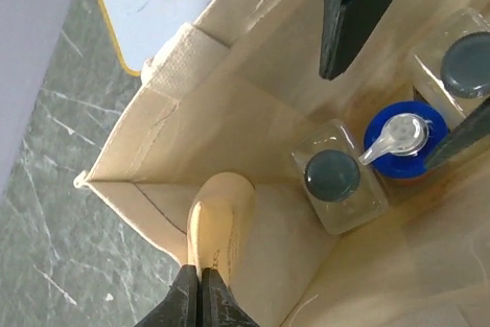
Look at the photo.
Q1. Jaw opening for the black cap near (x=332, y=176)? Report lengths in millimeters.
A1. 35 millimeters.

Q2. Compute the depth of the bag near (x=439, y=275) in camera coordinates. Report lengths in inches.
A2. 8.2 inches.

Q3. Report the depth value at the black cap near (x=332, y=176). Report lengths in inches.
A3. 10.6 inches.

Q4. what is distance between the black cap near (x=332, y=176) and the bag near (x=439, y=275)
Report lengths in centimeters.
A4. 9.1 centimeters.

